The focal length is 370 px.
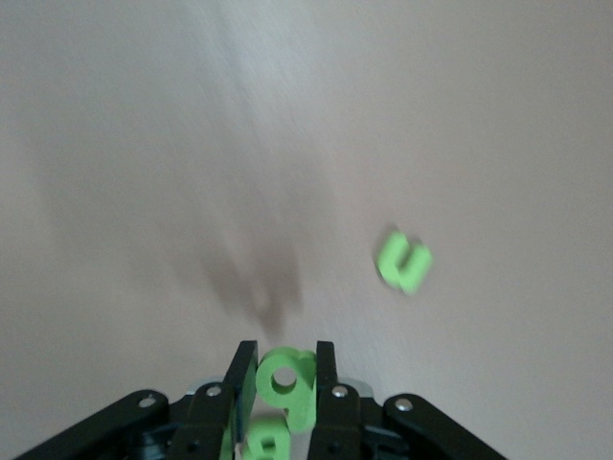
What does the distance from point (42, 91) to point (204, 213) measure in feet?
0.296

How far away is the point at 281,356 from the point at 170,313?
0.226ft

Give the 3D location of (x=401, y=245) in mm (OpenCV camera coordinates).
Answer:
(48, 6, 193)

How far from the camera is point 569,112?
193 mm

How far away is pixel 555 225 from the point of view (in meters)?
0.201

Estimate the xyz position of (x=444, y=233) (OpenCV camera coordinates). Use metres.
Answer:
(0.071, 0.000, 0.195)

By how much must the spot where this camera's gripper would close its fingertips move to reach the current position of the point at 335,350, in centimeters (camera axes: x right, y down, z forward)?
(2.4, 0.0, 3.4)

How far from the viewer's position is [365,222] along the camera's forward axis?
19.0 cm

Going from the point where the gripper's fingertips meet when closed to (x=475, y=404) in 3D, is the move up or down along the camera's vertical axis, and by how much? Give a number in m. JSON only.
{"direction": "down", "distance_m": 0.036}

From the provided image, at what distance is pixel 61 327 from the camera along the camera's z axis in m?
0.182

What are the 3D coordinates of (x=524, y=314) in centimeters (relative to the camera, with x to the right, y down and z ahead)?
(12.0, 4.5, 20.7)

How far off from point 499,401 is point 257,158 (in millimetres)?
192

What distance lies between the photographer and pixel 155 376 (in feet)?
0.624

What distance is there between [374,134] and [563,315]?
0.491 ft

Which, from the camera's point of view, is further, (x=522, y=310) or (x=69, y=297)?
(x=522, y=310)

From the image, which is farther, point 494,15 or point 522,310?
point 522,310

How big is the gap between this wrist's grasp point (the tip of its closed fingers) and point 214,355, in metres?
0.048

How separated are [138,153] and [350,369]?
15.4 cm

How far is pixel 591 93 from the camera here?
193mm

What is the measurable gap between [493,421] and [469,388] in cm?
2.7

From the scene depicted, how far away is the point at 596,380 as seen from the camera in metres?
0.217

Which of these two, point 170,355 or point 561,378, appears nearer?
point 170,355

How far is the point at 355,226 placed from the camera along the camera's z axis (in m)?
0.190

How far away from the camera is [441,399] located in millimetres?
208

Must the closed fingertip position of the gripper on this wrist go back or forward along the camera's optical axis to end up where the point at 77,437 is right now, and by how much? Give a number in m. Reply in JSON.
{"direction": "back", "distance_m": 0.070}
